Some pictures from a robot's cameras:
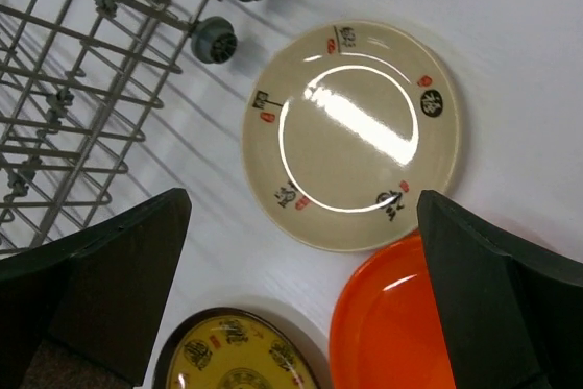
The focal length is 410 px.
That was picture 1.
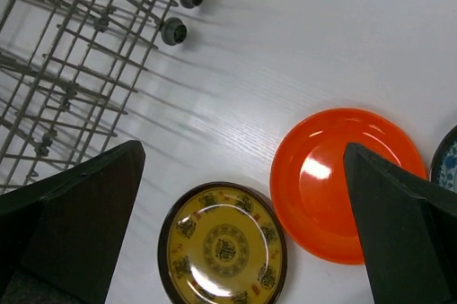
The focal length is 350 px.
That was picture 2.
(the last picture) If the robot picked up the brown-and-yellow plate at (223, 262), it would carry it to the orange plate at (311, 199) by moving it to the right in the frame.
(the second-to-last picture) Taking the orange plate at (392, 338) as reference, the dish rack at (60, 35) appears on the left side in the photo.
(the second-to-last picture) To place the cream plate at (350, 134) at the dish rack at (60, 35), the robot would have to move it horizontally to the left in the image.
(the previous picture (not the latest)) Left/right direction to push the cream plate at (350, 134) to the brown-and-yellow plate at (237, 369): left.
